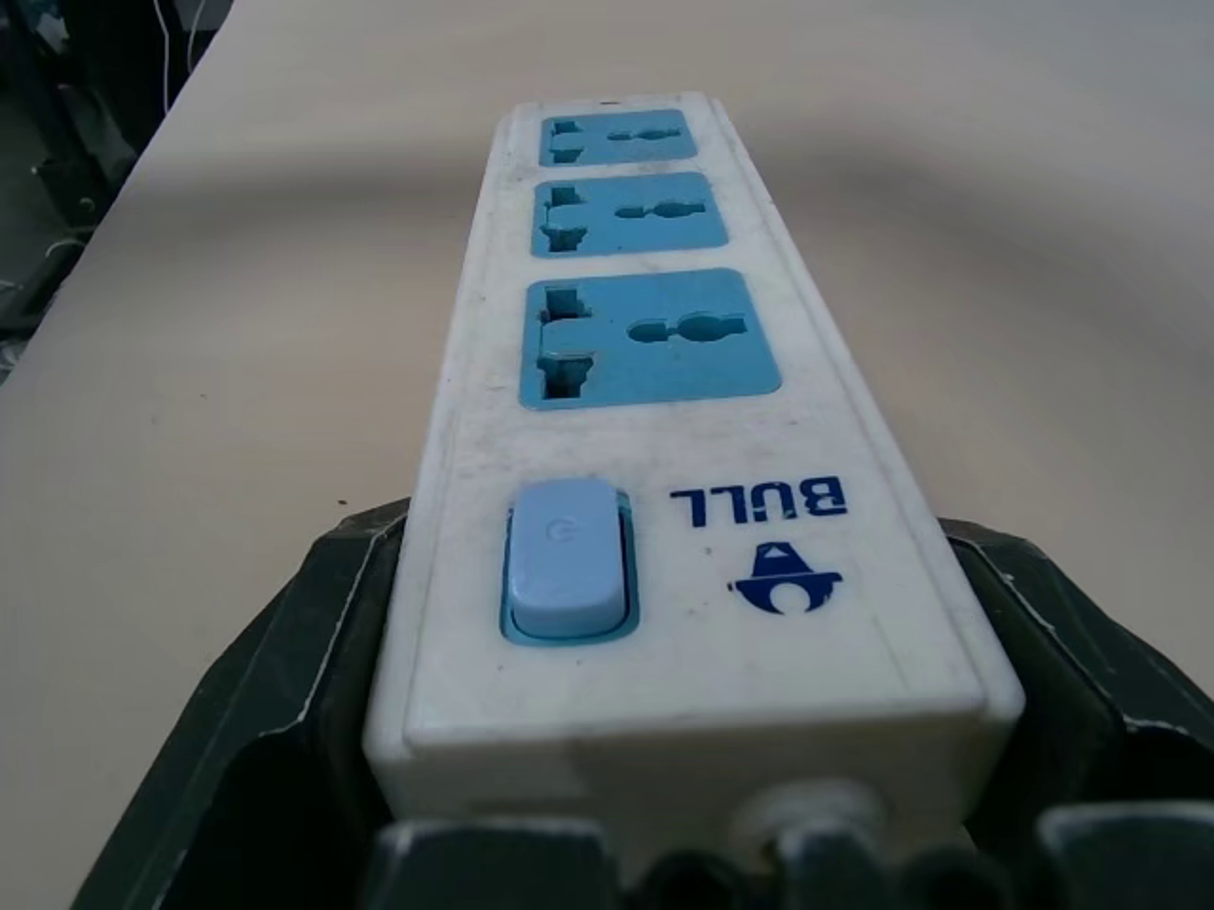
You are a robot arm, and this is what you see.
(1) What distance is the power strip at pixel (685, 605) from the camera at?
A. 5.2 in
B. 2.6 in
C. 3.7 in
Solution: B. 2.6 in
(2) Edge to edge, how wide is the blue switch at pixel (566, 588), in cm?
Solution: 1.0 cm
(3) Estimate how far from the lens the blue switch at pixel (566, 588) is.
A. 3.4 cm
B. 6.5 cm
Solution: B. 6.5 cm
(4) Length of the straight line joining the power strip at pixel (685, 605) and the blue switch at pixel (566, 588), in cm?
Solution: 1.1 cm
